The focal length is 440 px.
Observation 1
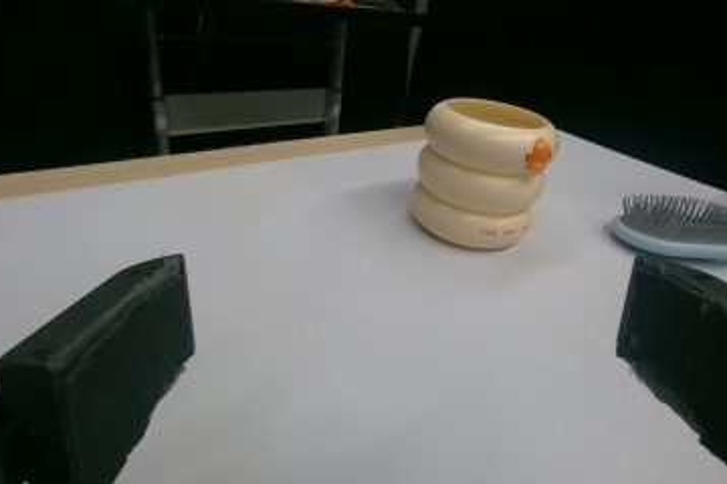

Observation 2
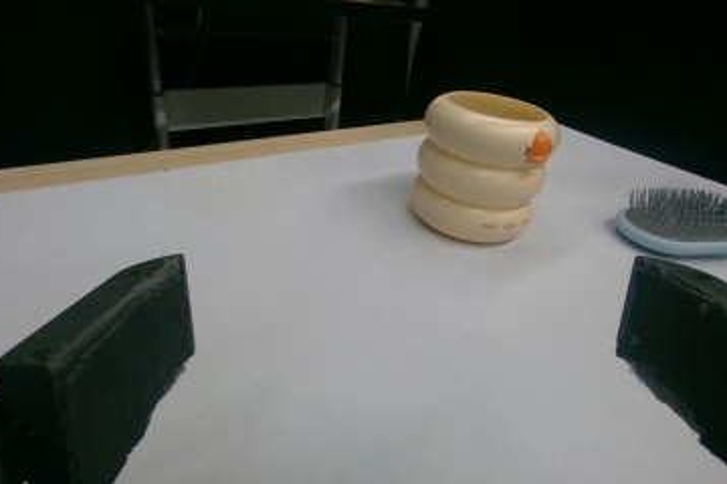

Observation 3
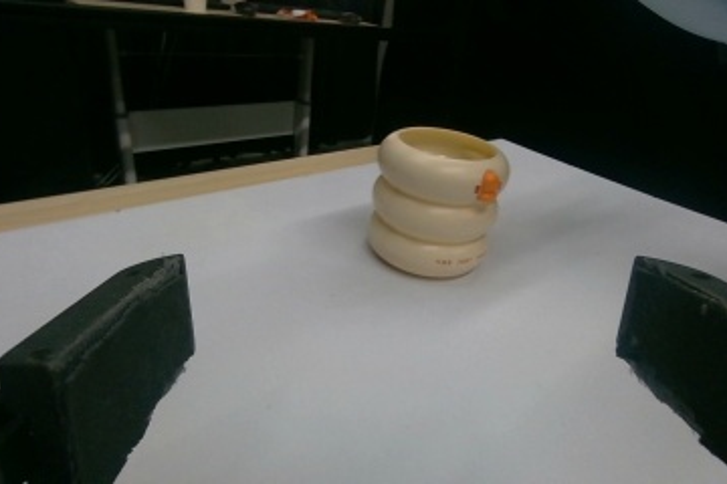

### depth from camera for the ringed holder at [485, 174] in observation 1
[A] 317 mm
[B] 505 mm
A

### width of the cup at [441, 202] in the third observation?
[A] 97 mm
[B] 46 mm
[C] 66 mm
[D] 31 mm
A

